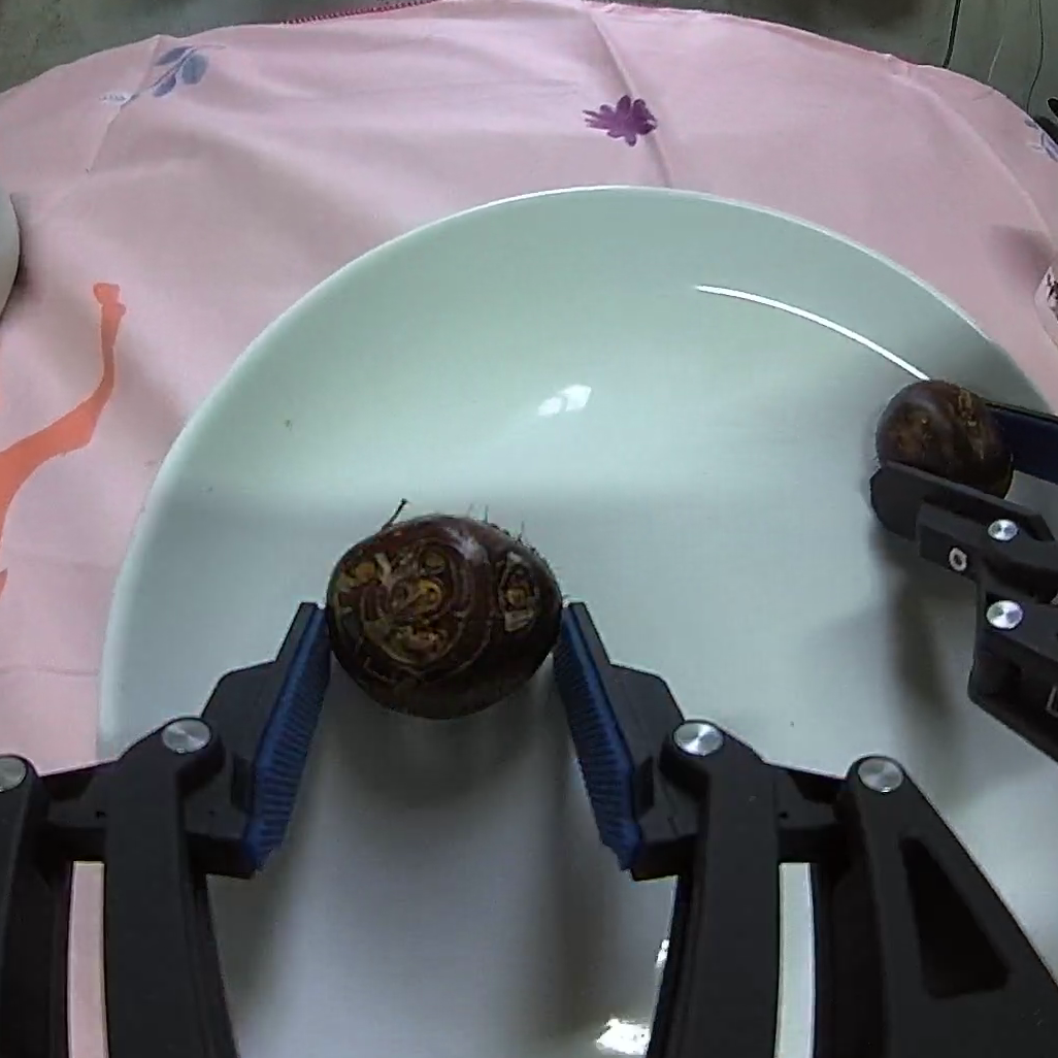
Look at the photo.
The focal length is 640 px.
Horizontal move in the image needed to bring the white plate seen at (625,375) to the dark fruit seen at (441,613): left.
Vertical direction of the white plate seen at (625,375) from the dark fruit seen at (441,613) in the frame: up
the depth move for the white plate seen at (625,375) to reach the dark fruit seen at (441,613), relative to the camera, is closer
